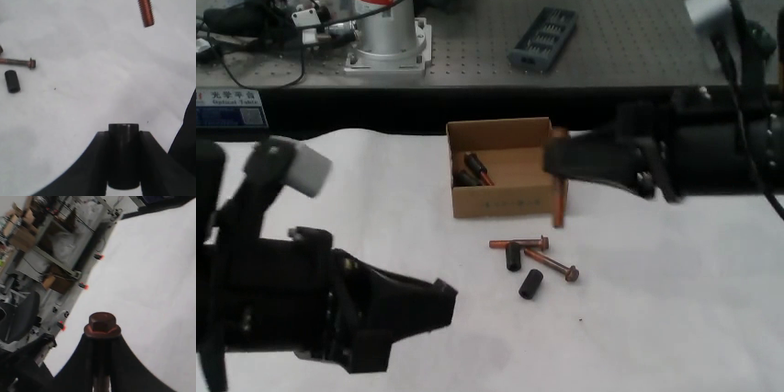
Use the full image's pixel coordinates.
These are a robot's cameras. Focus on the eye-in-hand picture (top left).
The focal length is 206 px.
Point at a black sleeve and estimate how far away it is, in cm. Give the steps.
Position in the image: (123, 168)
Endpoints: (123, 189), (124, 123)
Apparent size = sqrt((124 - 123)**2 + (189 - 123)**2) = 66 px
True size ~ 3.2 cm
Distance = focal length * true size / apparent size = 206 * 3.2 / 66 = 10.0 cm
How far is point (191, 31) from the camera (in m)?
0.74
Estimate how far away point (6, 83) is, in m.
0.34
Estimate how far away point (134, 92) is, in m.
0.48
